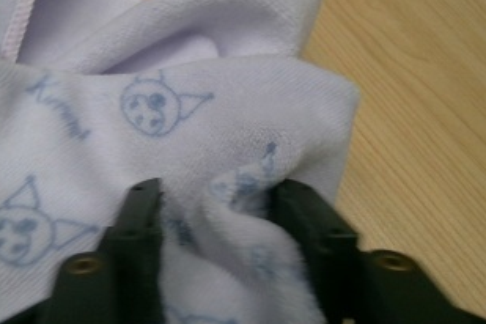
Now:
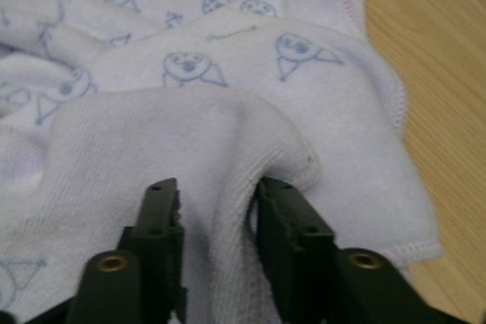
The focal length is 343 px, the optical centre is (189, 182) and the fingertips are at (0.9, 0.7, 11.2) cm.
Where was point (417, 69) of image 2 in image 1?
[415, 110]
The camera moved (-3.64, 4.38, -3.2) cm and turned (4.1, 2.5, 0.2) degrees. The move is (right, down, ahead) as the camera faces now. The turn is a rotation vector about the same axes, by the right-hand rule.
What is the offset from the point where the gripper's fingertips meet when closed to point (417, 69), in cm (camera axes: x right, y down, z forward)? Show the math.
Match in image 1: (415, 110)
Lens distortion: small
Corrected for the turn = (415, 110) rotated by (-4.1, -2.5, -0.2) degrees = (391, 136)
Shift in y = 136 - 69 = 67 px
Pixels from centre = 136 - 182 = -46 px
Depth = (focal length × move down - pixels from centre × move ahead) / shift = (343 × 4.38 - (-46) × (-3.2)) / 67 = (1502.34 - 147.2) / 67 = 1355.14 / 67 = 20.2 cm
Right of the camera ≈ 13.6 cm
Down from the camera ≈ -6.7 cm
Offset = (right, down, depth) - fingertips = (13.6, -6.7, 20.2) - (0.9, 0.7, 11.2) = (12.7, -7.4, 9.0) cm
Would the fingertips close on that exact spot? no
